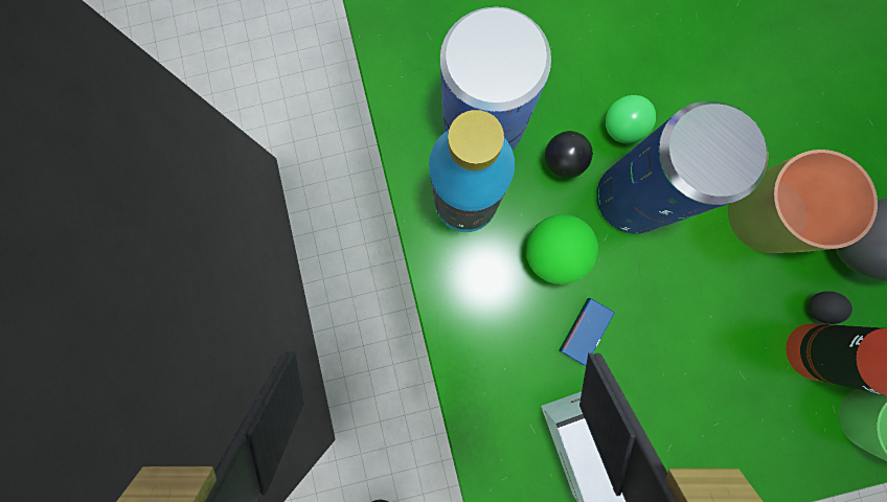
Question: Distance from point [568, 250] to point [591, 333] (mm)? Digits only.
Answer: 85

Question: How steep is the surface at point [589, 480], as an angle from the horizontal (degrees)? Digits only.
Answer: 0

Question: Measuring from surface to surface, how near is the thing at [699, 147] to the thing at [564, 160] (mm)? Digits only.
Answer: 16

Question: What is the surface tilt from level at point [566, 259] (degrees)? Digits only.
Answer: 25

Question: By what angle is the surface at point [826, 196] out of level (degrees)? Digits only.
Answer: 86

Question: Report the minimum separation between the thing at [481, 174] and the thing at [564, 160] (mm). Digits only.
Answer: 46

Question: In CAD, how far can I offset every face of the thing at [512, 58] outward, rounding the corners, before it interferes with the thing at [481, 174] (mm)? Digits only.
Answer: 9

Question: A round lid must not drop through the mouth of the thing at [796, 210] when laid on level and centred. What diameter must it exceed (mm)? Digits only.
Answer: 70

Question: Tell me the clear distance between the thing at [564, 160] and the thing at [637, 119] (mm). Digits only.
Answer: 23

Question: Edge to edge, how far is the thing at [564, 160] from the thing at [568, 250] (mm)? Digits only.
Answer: 35

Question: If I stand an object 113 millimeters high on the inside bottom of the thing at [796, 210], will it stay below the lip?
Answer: No

